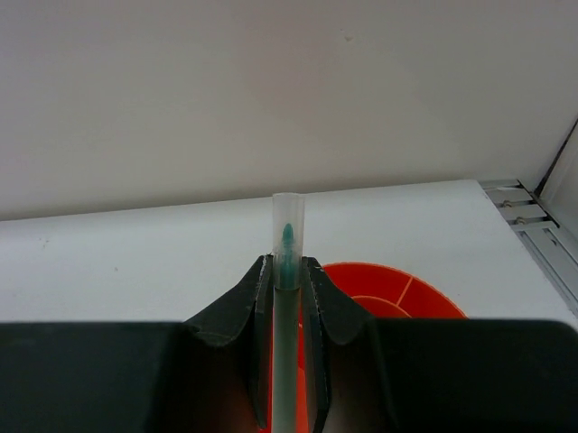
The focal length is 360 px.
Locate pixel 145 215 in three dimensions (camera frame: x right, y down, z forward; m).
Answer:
(-0.169, 0.000, 0.428)

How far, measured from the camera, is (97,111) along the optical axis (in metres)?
0.350

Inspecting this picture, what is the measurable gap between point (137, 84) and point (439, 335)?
14.42 inches

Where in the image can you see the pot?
(402, 290)

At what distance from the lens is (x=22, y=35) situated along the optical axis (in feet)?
0.970

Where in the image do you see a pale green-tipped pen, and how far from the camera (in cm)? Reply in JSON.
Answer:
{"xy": [288, 236], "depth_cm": 15.0}

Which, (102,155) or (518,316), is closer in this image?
(518,316)

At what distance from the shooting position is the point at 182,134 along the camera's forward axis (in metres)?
0.379

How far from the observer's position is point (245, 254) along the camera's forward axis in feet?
1.254

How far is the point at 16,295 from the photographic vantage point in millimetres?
354

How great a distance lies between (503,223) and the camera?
40.4cm

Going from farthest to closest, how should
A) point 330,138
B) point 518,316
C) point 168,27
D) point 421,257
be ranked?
point 330,138 → point 421,257 → point 518,316 → point 168,27

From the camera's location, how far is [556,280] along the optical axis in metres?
0.367

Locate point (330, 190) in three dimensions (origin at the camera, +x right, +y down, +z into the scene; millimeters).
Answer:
(57, -31, 459)

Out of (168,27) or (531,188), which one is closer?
(168,27)

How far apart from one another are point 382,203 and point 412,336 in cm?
41.3

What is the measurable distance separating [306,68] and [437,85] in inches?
5.54

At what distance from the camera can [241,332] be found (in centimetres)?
7.0

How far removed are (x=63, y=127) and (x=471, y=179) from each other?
0.480m
